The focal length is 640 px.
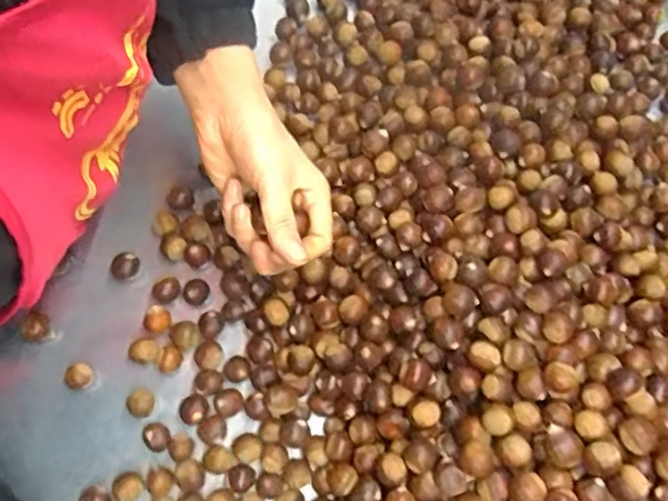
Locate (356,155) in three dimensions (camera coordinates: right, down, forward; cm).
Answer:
(2.0, -8.4, 56.7)

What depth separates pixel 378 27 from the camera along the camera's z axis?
0.612 meters

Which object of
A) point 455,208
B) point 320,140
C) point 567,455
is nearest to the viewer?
point 567,455

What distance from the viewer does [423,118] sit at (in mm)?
563

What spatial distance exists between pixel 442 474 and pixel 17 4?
377mm

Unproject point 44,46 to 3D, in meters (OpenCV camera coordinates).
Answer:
(-0.117, -0.082, 0.260)

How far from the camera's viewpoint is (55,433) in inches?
20.06

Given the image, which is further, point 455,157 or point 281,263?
point 455,157

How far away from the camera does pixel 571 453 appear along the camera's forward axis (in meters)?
0.428

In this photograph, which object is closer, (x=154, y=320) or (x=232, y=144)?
(x=232, y=144)

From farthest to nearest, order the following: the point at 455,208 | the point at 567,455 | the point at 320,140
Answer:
the point at 320,140
the point at 455,208
the point at 567,455

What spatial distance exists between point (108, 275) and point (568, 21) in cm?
47.4

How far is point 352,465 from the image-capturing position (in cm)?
47.6

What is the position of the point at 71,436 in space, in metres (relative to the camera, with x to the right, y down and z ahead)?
(-0.208, 0.147, 0.509)

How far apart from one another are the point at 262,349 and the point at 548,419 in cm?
22.0

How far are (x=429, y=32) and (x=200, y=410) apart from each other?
1.259ft

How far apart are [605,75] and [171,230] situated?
40.8 centimetres

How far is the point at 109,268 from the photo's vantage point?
0.551 meters

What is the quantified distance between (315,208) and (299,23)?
235 millimetres

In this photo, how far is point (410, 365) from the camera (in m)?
0.466

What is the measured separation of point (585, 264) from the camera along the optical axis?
506 millimetres

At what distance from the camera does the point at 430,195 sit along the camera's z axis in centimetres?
52.5
